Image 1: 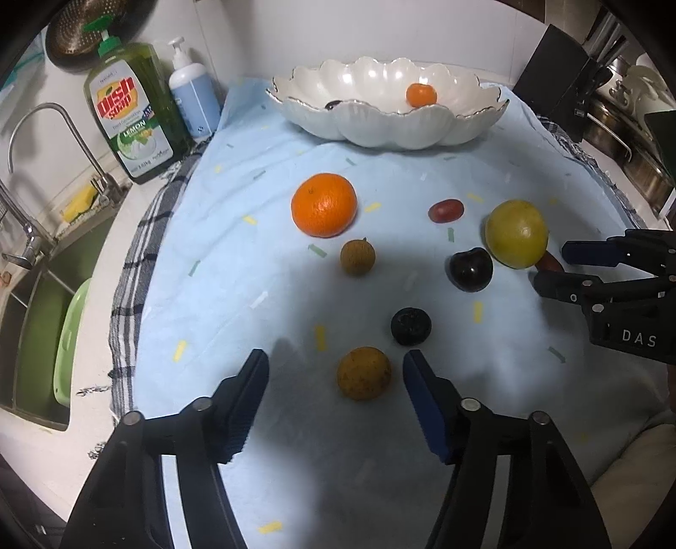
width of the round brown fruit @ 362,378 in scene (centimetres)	2.6
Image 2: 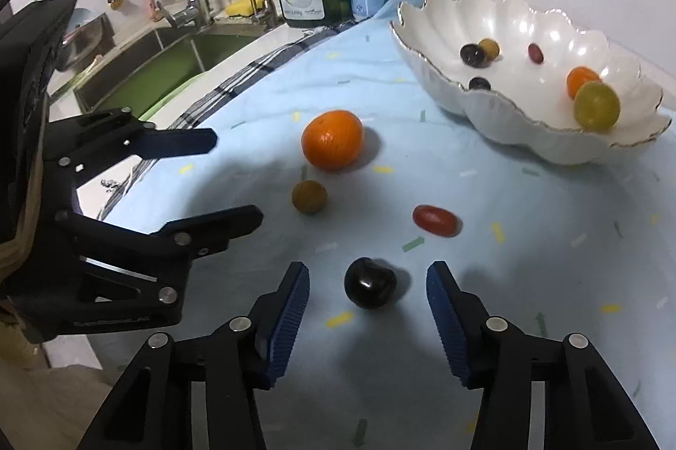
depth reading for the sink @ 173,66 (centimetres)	57.0
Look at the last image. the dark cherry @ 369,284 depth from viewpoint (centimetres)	14.1
